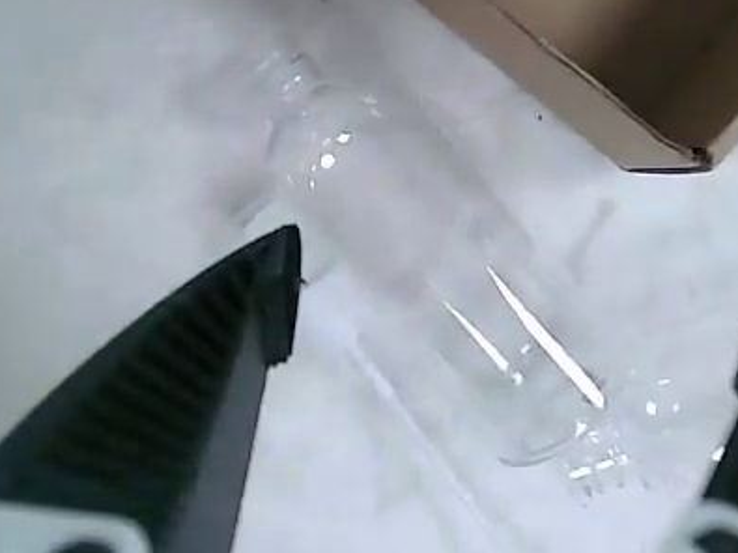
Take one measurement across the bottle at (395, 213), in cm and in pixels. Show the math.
Physical span ≈ 12.3 cm
Edges: (300, 55), (543, 460)
Apparent span = √((543 - 300)² + (460 - 55)²) = 472 px
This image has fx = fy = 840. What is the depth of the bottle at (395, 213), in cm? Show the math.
Distance from the camera = focal length × physical span / apparent span = 840 × 12.3 / 472 = 21.9 cm
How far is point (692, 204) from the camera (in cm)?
22.0
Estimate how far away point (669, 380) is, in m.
0.22
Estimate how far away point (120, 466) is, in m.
0.09
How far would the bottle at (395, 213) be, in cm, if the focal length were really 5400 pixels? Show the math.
Distance from the camera = focal length × physical span / apparent span = 5400 × 12.3 / 472 = 140.7 cm
